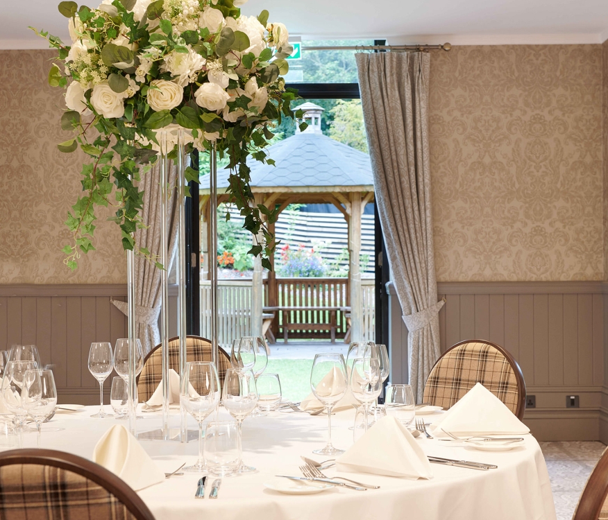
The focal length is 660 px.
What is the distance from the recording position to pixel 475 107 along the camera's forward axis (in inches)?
177

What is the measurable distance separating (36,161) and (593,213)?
12.4 feet

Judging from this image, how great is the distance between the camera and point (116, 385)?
1.86m

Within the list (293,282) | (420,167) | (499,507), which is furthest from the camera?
(293,282)

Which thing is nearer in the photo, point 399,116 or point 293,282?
point 399,116

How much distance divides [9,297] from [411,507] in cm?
391

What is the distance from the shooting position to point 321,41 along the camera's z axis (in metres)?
4.60

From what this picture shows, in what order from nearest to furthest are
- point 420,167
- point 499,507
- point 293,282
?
point 499,507
point 420,167
point 293,282

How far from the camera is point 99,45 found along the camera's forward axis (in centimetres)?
153

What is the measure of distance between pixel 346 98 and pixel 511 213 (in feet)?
4.58

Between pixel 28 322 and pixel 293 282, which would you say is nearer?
pixel 28 322

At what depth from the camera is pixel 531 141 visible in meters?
4.51

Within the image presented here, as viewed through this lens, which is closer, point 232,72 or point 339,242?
point 232,72

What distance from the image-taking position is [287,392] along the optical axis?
6.44 meters

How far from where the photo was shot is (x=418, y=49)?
14.6 ft

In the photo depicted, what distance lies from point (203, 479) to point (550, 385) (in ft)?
12.2

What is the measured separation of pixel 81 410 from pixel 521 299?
10.6 feet

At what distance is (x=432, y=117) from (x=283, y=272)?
6962mm

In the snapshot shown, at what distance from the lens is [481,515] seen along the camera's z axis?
1.37m

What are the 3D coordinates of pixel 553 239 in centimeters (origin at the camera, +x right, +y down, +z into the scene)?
(170, -14, 451)

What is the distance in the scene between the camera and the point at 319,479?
1318 mm

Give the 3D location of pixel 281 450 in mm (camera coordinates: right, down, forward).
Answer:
(-54, 454, 1580)

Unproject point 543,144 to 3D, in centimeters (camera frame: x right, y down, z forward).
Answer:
(163, -79, 451)
